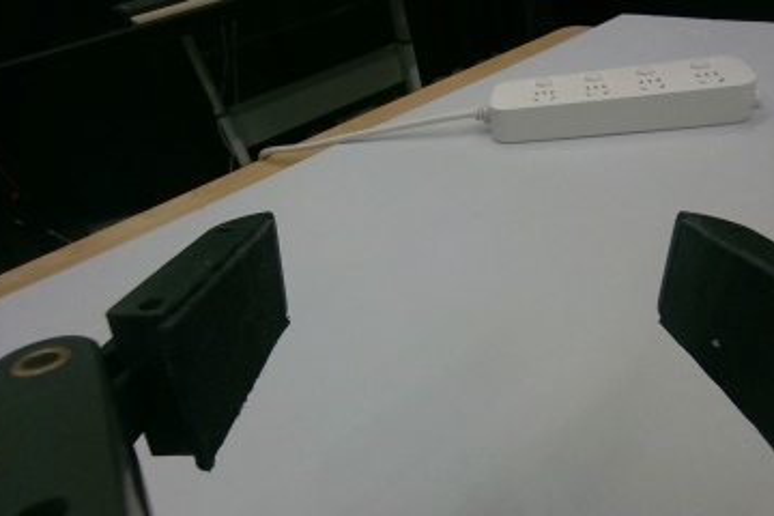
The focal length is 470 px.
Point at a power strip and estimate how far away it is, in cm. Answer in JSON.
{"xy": [695, 91], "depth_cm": 35.1}
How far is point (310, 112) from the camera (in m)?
1.710
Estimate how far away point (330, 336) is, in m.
0.263
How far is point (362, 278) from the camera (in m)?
0.298
